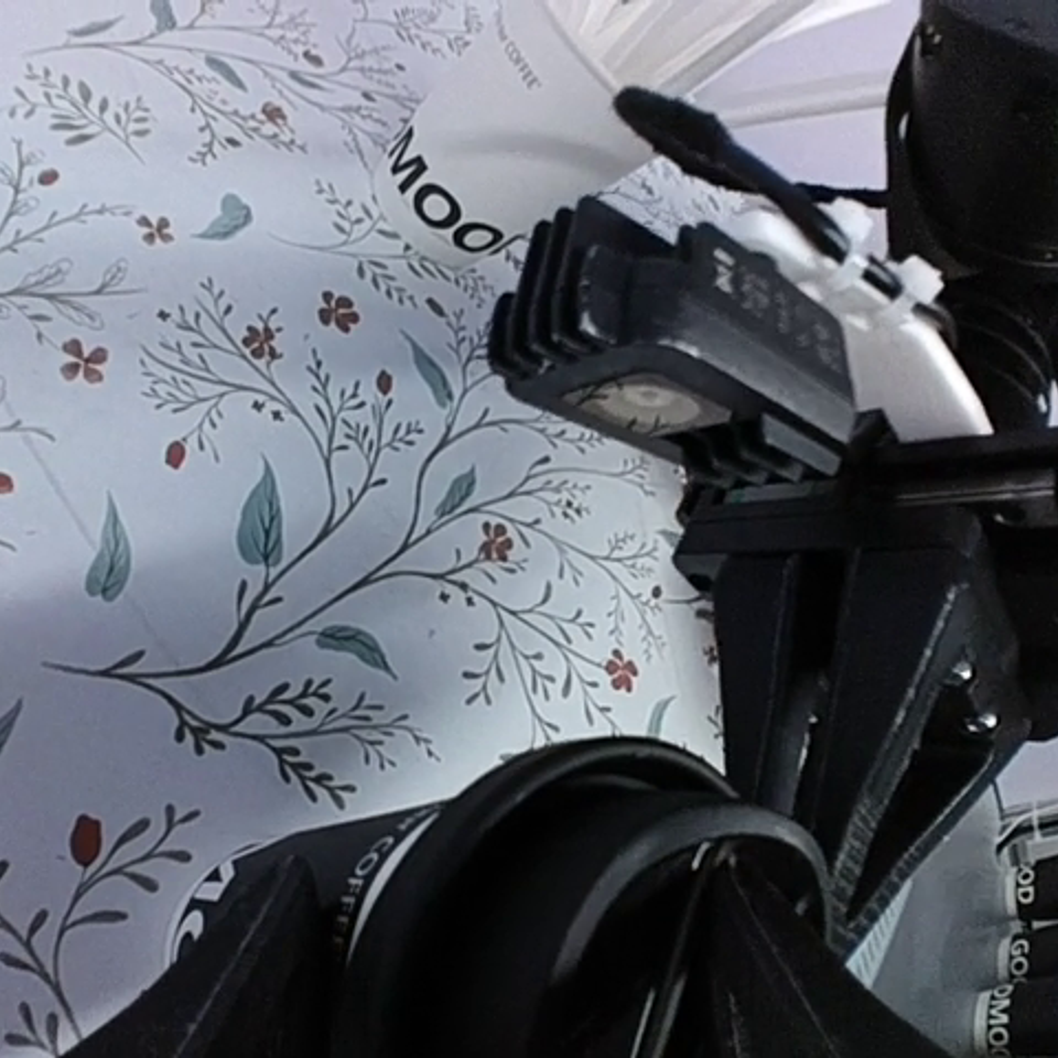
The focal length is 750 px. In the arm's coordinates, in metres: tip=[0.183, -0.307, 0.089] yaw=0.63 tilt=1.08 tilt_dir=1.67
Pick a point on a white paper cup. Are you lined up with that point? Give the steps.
White paper cup: pixel (519, 133)
Where the gripper would land if it went straight down: (507, 898)
Offset right in the image ≈ 0.038 m
Offset up in the image ≈ 0.220 m
Image right, in the arm's axes = (cos(yaw), sin(yaw)) = (cos(0.63), sin(0.63)) = (0.808, 0.589)
Image up, in the arm's axes = (-sin(yaw), cos(yaw)) = (-0.589, 0.808)
Move = offset right × image right + offset up × image up = 0.038 × (0.808, 0.589) + 0.220 × (-0.589, 0.808) = (-0.099, 0.200) m
Goal = tip + move = (0.183, -0.307) + (-0.099, 0.200) = (0.084, -0.107) m
Length of the move = √((-0.099)² + 0.200²) = 0.223 m
Lined up (within 0.02 m)? 0.223 ≥ 0.02, so no
